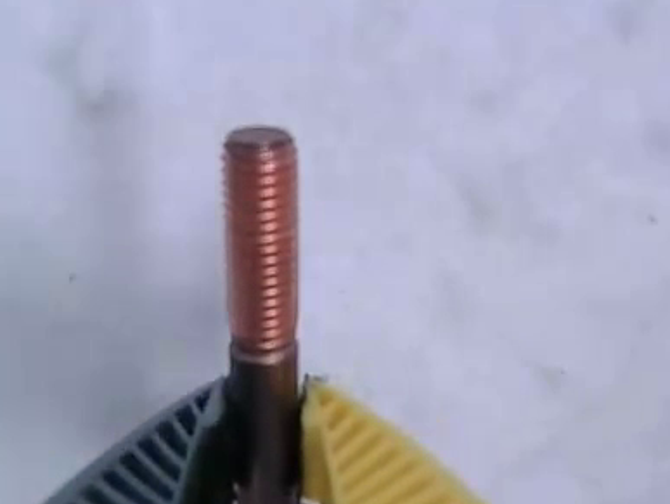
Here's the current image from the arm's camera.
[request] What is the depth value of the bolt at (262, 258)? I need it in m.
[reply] Somewhere near 0.101 m.
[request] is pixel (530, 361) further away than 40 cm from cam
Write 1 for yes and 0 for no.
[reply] 0
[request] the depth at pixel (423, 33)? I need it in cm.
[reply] Close to 11.7 cm.
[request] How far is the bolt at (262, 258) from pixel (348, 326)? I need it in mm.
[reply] Best guess: 43 mm.
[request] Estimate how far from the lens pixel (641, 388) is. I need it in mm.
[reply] Depth: 149 mm.
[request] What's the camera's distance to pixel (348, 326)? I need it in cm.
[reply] Its depth is about 14.0 cm.
